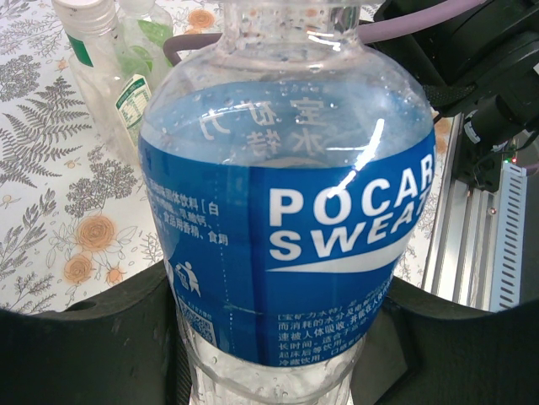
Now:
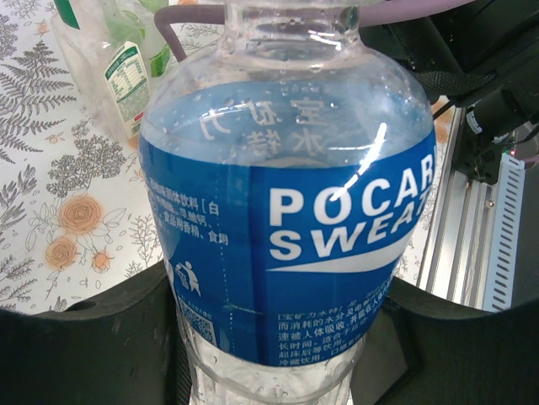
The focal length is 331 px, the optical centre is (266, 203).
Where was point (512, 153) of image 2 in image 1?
[513, 160]
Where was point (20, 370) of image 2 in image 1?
on the gripper
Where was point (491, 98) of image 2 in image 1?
[486, 108]
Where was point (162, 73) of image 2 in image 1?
hidden
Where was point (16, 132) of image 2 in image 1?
[38, 159]
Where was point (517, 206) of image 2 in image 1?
[520, 213]
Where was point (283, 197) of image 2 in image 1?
moved
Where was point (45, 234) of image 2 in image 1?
[64, 251]
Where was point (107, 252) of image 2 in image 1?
[120, 268]
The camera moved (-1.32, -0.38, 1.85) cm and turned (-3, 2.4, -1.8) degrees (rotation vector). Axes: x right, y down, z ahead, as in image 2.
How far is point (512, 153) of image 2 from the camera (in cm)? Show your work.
Same point in image 1: (513, 160)
Lens distortion: small
Without the rotation = (513, 160) rotated by (3, -2.4, 1.8) degrees = (495, 151)
Disparity in x = 495 - 512 = -17 px
Pixels from centre = 495 - 266 = 229 px
Depth = (focal length * move right - pixels from centre * move ahead) / disparity = (331 * (-1.32) - 229 * 1.85) / (-17) = (-436.92 - 423.65) / (-17) = -860.57 / (-17) = 50.6 cm
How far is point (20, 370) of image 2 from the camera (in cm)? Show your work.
Same point in image 1: it moves with the camera, so can't triangulate
Estimated depth ≈ 4.0 cm
